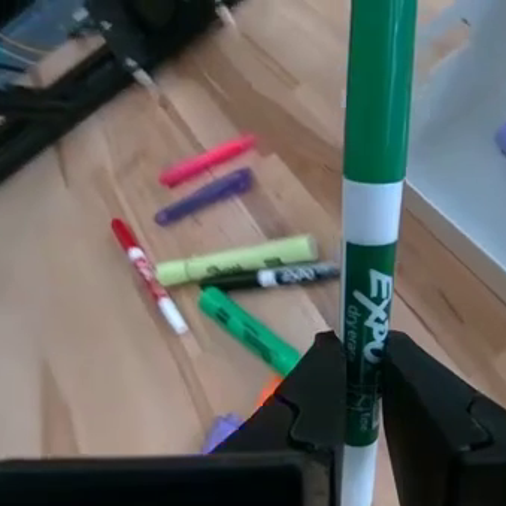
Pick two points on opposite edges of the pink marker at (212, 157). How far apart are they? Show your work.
Physical size: about 8.9 cm
Edge pixels: (161, 183), (255, 137)
Apparent size = sqrt((255 - 161)^2 + (183 - 137)^2) = 105 px
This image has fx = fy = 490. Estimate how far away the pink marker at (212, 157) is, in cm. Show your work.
Distance from the camera = focal length * physical size / apparent size = 490 * 8.9 / 105 = 41.5 cm
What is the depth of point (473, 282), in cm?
27.7
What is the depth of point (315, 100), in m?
0.398
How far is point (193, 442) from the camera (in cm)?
29.2
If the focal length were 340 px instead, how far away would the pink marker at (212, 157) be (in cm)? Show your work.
Distance from the camera = focal length * physical size / apparent size = 340 * 8.9 / 105 = 28.8 cm
